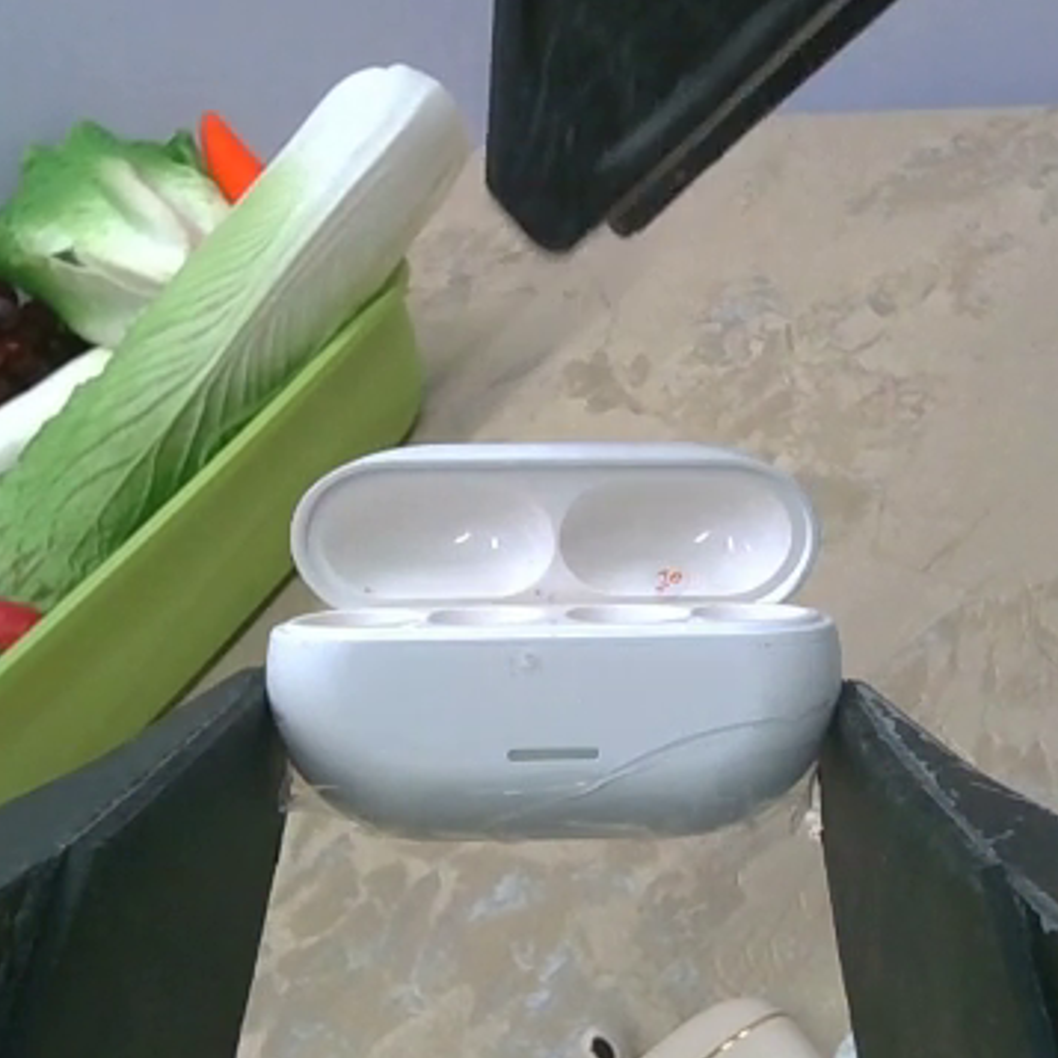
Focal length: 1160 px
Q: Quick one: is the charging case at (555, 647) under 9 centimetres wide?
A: yep
